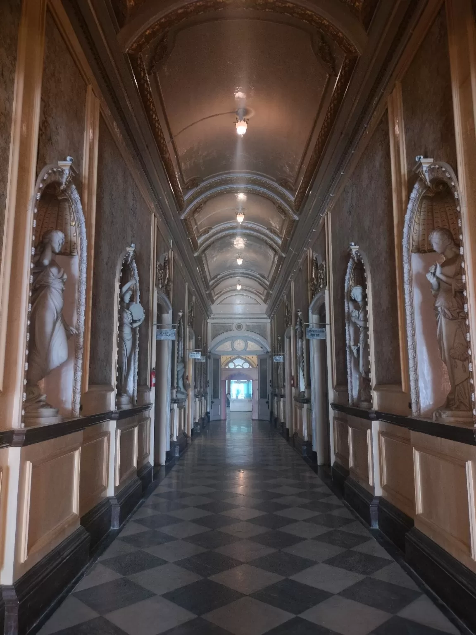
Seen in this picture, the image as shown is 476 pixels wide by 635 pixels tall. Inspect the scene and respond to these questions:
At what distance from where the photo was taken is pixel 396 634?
106 inches

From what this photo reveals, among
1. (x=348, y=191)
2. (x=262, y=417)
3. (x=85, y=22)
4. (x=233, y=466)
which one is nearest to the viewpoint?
(x=85, y=22)

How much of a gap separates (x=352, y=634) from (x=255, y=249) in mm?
12957

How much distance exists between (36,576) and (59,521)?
542mm

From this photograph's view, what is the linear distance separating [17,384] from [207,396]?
17.7 m

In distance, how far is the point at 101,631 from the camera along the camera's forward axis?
108 inches

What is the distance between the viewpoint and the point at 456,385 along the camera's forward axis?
3.37 m

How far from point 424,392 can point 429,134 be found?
84.3 inches

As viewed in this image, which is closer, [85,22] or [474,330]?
[474,330]

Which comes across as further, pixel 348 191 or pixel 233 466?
pixel 233 466

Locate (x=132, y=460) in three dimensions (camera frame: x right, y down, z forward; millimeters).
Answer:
(-1369, 1851, 6016)

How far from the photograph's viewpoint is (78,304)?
4.05 meters

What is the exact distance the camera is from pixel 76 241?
4.02 metres

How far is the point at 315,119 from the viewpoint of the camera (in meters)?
6.59

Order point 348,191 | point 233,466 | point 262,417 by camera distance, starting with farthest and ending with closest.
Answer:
point 262,417 → point 233,466 → point 348,191

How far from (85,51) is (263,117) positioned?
10.9 feet

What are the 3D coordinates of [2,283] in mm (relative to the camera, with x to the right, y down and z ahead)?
(-1442, -209, 2844)

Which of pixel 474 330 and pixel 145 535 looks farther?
pixel 145 535

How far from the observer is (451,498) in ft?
10.5

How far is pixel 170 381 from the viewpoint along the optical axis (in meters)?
9.41

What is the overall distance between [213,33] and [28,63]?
2.85 meters

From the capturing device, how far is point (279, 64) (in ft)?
19.1

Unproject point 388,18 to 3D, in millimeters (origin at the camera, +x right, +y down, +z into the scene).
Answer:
(1364, -2704, 4203)
